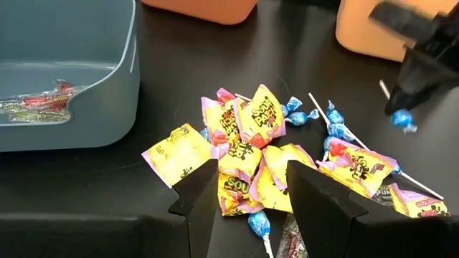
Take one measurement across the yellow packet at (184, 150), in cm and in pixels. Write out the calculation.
True span ≈ 7.0 cm
Opposite edges: (155, 172), (202, 137)
Span in pixels = √((202 − 155)² + (172 − 137)²) = 59 px
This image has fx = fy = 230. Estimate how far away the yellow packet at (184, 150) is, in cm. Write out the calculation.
Depth = focal length × true span / span in pixels = 230 × 7.0 / 59 = 27.3 cm
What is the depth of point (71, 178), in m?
0.272
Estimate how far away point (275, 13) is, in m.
0.511
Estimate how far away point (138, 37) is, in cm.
43.4
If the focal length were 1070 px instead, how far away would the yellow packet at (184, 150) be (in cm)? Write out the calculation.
Depth = focal length × true span / span in pixels = 1070 × 7.0 / 59 = 126.9 cm
